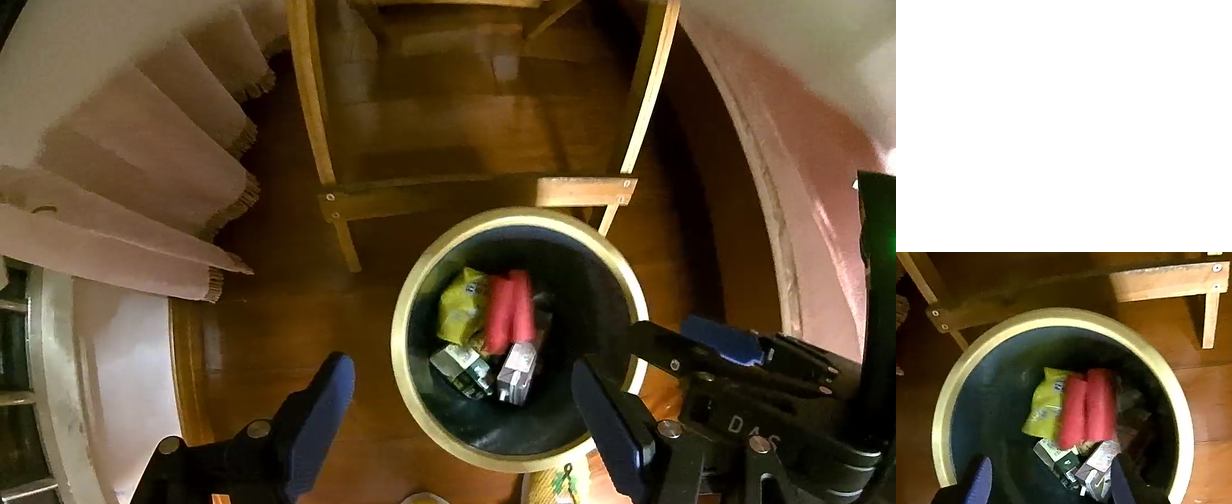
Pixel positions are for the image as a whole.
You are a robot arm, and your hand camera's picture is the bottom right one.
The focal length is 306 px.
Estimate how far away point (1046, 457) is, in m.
0.417
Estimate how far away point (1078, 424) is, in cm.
36.7
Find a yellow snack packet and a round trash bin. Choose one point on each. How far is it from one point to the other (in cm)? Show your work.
Yellow snack packet: at (1042, 408), depth ≈ 39.7 cm
Round trash bin: at (1019, 487), depth ≈ 37.2 cm
Offset across the image ≈ 10.5 cm
Depth offset = 39.7 - 37.2 = 2.5 cm
Straight-line distance = √(offset across the image² + depth offset²) = √(10.5² + 2.5²) = 10.8 cm
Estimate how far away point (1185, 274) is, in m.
0.324
